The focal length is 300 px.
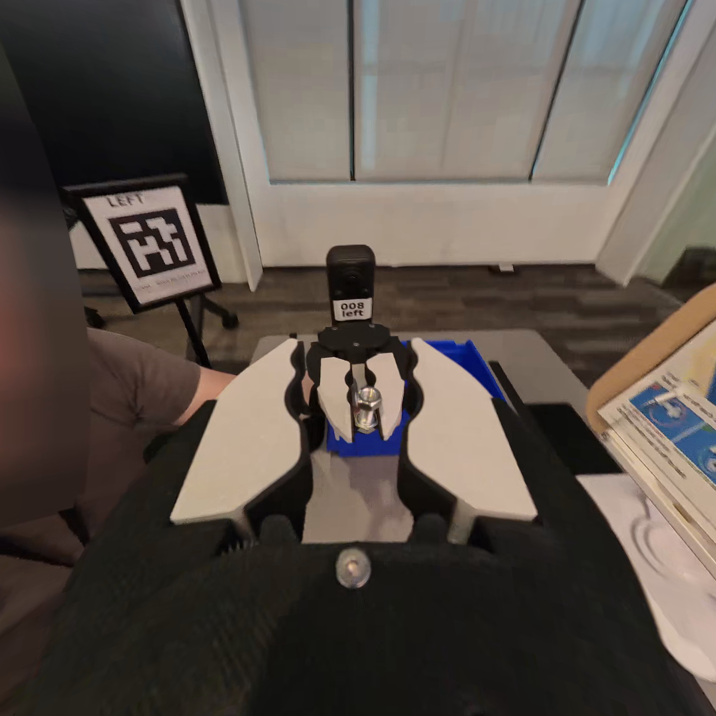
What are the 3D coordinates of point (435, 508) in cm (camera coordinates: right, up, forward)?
(1.8, -3.4, 6.9)

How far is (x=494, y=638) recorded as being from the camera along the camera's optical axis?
1.68 inches

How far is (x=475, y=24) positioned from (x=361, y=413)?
3.053 m

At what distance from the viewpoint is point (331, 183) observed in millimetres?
2533

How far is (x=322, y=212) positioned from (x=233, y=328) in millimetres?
1325

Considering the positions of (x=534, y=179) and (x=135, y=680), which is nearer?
(x=135, y=680)

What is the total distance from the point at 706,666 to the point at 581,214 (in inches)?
134.54

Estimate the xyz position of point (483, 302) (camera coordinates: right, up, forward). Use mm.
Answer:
(1042, 463, 2495)

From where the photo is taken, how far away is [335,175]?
256.7 centimetres

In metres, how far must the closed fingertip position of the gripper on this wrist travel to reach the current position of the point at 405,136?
2.916

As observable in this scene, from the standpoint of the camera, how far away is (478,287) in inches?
107.12

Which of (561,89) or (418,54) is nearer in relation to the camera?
(418,54)

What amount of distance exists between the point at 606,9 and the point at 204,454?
351.2cm

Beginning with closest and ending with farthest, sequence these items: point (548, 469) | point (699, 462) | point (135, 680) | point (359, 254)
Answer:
point (135, 680), point (548, 469), point (359, 254), point (699, 462)

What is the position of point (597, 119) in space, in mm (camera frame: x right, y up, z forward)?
(1912, 1898, 2394)

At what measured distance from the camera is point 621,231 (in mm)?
2773

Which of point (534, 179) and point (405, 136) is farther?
point (534, 179)

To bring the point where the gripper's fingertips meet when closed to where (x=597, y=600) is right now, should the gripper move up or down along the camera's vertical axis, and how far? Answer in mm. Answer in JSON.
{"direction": "down", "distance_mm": 47}

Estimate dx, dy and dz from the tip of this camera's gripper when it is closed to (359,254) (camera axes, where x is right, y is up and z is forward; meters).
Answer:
(0.003, 0.086, 0.123)

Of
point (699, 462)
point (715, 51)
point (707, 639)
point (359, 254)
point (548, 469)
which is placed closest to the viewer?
point (548, 469)

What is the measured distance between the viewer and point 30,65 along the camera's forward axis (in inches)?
37.32

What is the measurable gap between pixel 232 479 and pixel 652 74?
12.383 feet

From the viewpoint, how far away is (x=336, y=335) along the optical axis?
30.3cm

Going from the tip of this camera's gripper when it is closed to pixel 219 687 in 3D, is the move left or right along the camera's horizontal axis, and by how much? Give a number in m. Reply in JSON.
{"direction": "left", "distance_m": 0.016}

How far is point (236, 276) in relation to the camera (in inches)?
108.33

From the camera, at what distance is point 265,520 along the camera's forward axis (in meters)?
0.061

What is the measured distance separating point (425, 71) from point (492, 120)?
64.2 cm
